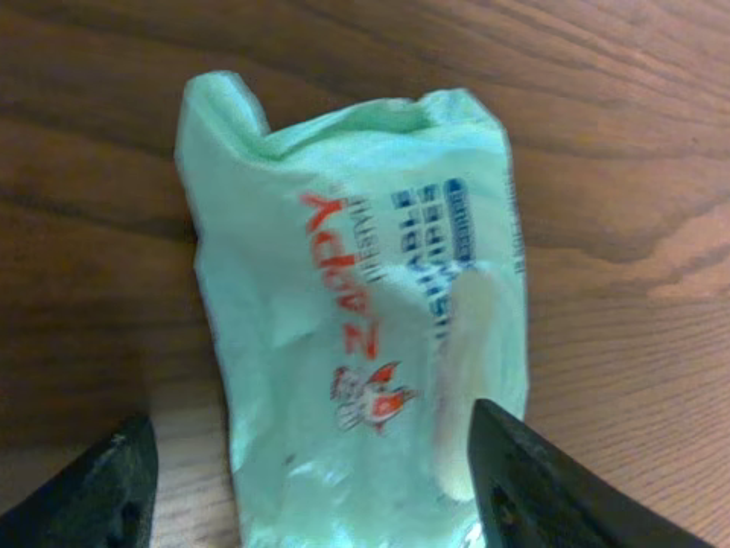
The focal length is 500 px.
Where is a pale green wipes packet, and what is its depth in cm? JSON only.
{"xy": [361, 265], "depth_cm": 8.0}
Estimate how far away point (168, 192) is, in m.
0.10
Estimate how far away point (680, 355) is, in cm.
21.4
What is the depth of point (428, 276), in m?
0.08
